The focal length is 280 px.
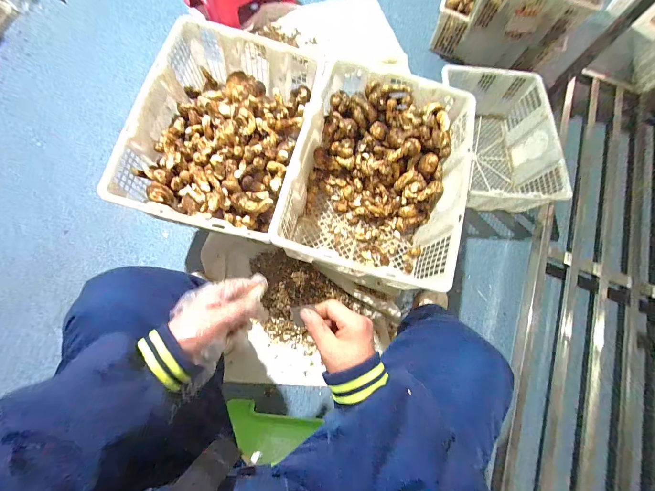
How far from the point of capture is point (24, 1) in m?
1.014

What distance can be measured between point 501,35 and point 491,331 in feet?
3.152

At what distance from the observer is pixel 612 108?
0.939 metres

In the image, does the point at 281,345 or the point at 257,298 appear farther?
the point at 281,345

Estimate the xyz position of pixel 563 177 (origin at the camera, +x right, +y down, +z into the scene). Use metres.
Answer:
(0.675, -0.192, 0.793)

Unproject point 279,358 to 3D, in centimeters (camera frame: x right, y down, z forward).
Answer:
(-13.4, 31.7, 77.7)

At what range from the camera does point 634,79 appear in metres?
1.040

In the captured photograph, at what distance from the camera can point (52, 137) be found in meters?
0.915

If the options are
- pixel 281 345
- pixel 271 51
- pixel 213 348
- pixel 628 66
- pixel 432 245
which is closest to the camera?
pixel 213 348

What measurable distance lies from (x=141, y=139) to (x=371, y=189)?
52.5 centimetres

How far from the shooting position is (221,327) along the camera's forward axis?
0.321 metres

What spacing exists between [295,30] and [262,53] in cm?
54.8

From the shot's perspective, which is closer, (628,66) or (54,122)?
(54,122)

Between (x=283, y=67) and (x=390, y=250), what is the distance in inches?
21.00

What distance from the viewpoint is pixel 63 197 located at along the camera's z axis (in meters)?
0.866

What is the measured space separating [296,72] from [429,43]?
666 millimetres

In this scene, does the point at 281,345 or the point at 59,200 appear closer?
the point at 281,345

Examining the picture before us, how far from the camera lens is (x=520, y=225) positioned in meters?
0.923

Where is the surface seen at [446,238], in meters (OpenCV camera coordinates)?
(0.241, -0.013, 0.563)

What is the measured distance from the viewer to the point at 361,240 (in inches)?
26.79

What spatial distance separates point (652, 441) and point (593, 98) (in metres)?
1.043

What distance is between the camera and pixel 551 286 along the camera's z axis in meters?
0.849

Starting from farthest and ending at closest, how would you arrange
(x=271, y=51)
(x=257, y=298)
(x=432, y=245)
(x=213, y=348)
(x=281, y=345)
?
(x=281, y=345) > (x=271, y=51) > (x=432, y=245) > (x=257, y=298) > (x=213, y=348)
